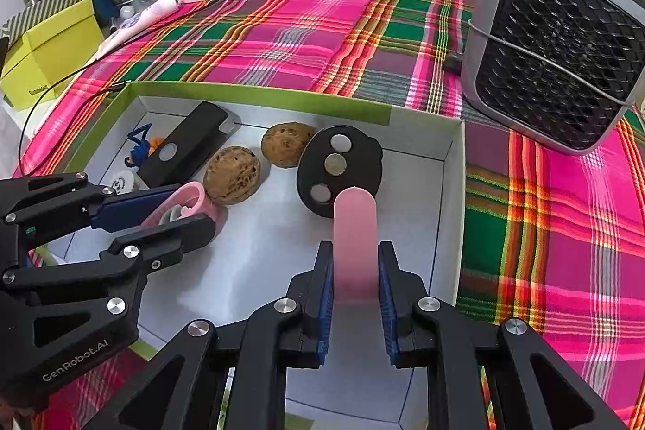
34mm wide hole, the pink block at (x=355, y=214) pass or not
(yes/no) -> yes
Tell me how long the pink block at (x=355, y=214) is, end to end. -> 47mm
